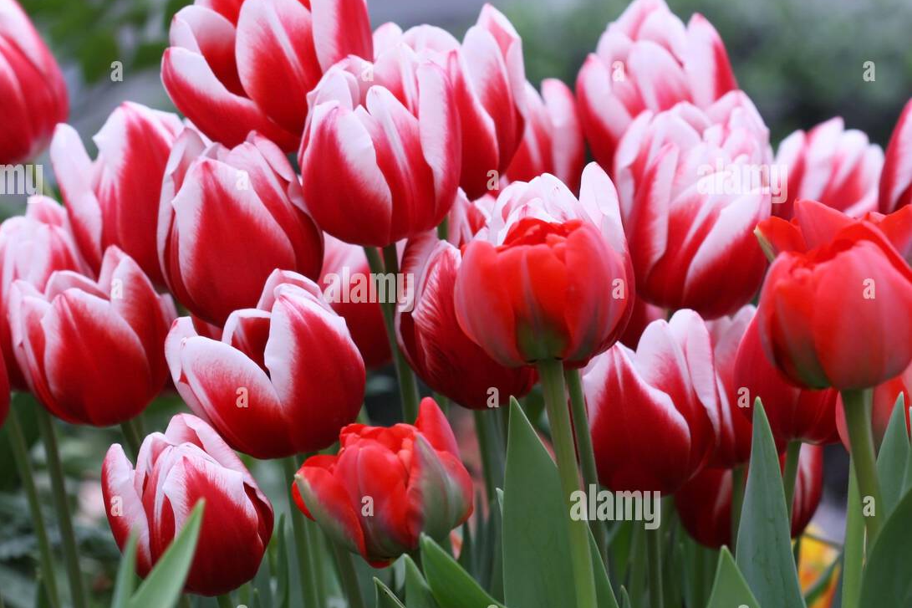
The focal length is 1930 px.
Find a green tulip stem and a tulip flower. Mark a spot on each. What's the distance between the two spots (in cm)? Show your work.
Green tulip stem: at (568, 487), depth ≈ 62.7 cm
Tulip flower: at (697, 204), depth ≈ 71.7 cm
Gap in the image plane ≈ 11.3 cm
Depth gap = 71.7 − 62.7 = 9.0 cm
Total distance = √(gap in the image plane² + depth gap²) = √(11.3² + 9.0²) = 14.4 cm
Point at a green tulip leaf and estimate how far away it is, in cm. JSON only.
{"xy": [771, 544], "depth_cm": 67.3}
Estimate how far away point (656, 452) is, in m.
0.69
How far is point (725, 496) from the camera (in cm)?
76.2
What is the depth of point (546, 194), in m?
0.64
